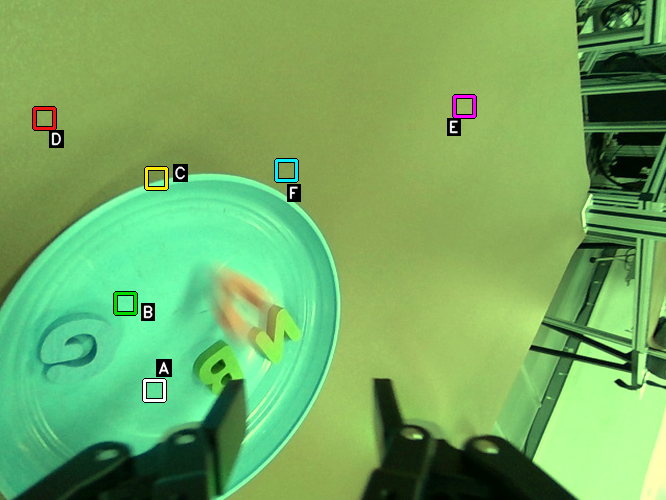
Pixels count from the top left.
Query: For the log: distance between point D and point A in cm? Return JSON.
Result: {"value_cm": 14.8}
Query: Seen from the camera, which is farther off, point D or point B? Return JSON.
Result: {"value": "point B"}
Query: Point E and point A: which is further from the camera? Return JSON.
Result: {"value": "point E"}
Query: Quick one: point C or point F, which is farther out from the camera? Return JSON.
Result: {"value": "point F"}
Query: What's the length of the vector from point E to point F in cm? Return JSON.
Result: {"value_cm": 22.6}
